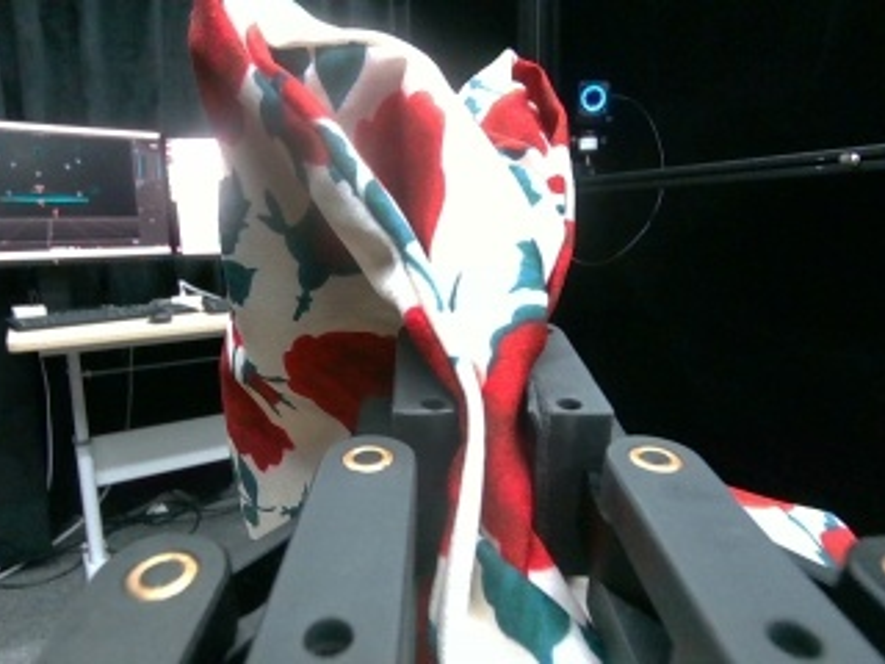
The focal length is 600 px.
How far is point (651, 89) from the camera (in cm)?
129.5
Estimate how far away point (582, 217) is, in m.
1.452
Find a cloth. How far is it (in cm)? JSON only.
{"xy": [424, 172], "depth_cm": 10.0}
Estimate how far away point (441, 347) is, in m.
0.087
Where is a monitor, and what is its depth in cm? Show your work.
Location: (20, 192)
Endpoints: (29, 123), (29, 264)
Size in pixels = 264 - 123 = 141 px
Actual size ≈ 34.4 cm
Distance = focal length · actual size / size in pixels = 600 · 34.4 / 141 = 146.4 cm
